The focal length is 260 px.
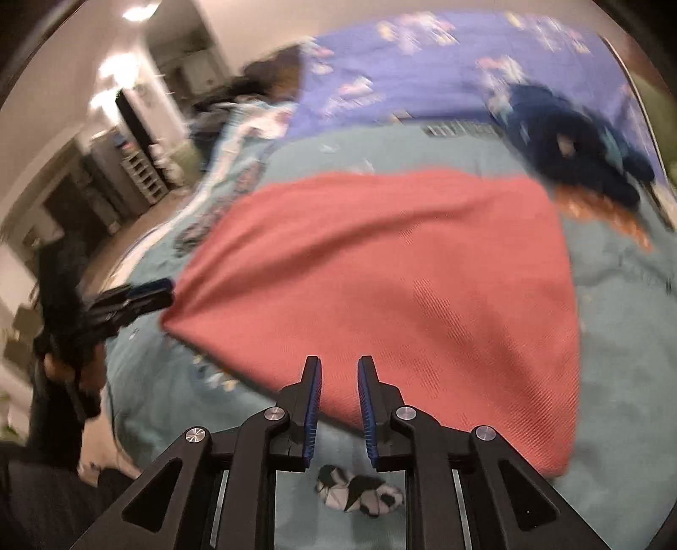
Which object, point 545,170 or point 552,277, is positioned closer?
point 552,277

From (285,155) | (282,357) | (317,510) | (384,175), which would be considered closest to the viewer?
(317,510)

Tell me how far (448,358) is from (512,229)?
0.393 ft

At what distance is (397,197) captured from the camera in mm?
243

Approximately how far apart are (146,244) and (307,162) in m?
0.712

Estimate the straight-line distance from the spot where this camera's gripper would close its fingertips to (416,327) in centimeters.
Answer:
5.2

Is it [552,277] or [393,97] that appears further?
[393,97]

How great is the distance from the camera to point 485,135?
32.4cm

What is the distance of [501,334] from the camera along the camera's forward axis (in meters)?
0.129

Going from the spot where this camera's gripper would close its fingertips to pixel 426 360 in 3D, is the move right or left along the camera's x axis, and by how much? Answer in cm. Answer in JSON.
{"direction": "right", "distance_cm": 4.7}

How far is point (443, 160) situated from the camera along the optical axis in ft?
0.965

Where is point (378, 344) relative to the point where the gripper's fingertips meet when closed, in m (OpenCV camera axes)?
(0.021, -0.007, 0.027)

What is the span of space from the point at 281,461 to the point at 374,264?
5.94 inches

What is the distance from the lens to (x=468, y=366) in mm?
127

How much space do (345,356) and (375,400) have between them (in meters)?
0.073

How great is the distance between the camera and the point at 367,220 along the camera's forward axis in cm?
20.8

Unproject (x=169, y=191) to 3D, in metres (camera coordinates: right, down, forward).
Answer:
(-2.586, -1.593, 3.057)

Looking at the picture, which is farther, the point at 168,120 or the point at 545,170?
the point at 168,120

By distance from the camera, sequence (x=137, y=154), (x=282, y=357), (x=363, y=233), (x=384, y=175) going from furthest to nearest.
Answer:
(x=137, y=154) > (x=384, y=175) > (x=363, y=233) > (x=282, y=357)

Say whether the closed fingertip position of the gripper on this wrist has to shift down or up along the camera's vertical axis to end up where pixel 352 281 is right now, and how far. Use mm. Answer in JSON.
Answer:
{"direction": "up", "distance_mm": 48}

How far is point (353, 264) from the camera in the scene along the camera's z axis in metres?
0.196

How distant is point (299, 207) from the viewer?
0.269m

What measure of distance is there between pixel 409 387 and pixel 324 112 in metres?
1.033

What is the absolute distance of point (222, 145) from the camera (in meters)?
0.955

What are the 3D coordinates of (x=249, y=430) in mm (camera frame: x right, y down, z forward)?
(-25, 37, 62)

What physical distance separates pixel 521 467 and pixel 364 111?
92.0 centimetres

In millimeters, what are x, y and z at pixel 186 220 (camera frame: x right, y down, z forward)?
(-542, -269, 770)
